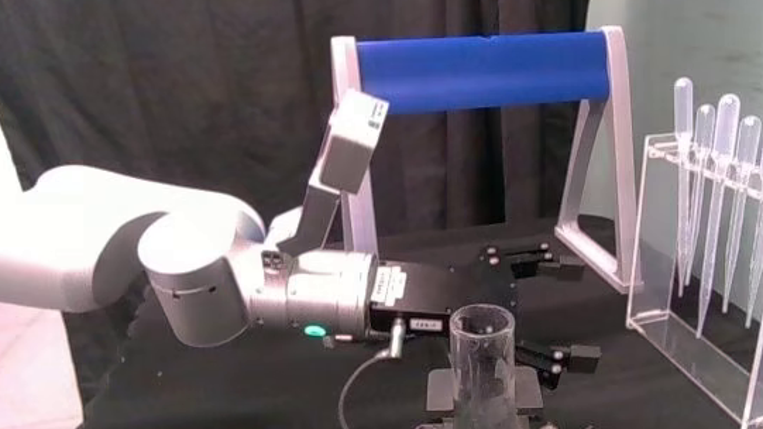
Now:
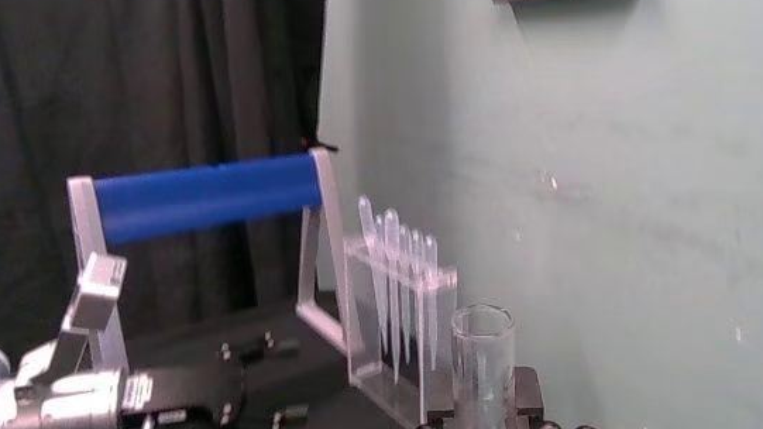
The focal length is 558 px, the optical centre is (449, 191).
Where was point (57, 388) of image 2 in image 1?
[304, 263]
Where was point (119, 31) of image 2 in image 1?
out of view
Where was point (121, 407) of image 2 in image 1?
[371, 299]
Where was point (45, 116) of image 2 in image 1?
[320, 16]
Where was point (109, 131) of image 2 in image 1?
[373, 33]
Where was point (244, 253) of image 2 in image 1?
[497, 167]
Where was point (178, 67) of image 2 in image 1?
out of view
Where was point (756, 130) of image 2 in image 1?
out of view
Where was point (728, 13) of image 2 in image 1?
out of view
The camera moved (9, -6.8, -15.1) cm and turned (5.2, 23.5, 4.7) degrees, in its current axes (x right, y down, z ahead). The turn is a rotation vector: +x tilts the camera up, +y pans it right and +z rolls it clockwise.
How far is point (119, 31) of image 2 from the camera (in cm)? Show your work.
Same point in image 1: out of view, so can't triangulate
Depth by eye ≈ 111.8 cm
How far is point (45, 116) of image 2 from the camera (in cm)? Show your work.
Same point in image 1: (320, 16)
Lens distortion: small
Corrected for the turn = (320, 16) rotated by (-5.2, -23.5, -4.7) degrees = (28, 63)
Parallax in y = 63 − 116 = -53 px
Pixels from centre = 63 − 191 = -128 px
Depth = (focal length × move down − pixels from centre × move ahead) ÷ parallax = (558 × (-6.8) − (-128) × (-15.1)) ÷ (-53) = (-3794.4 − 1932.8) ÷ (-53) = -5727.2 ÷ (-53) = 108.1 cm
